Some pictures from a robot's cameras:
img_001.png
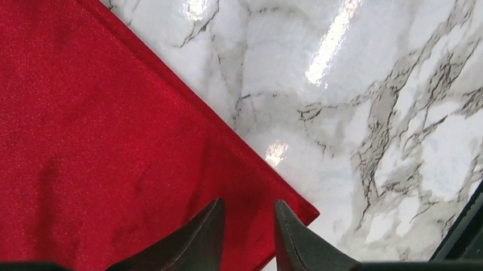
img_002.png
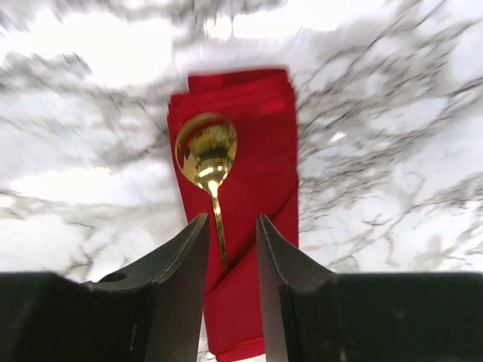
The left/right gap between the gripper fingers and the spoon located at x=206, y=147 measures 0.015 metres left.
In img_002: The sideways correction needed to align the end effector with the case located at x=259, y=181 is 0.018 metres right.
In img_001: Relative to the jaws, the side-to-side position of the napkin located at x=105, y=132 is 0.070 metres left.
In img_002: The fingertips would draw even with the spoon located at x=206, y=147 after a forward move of 0.046 metres.
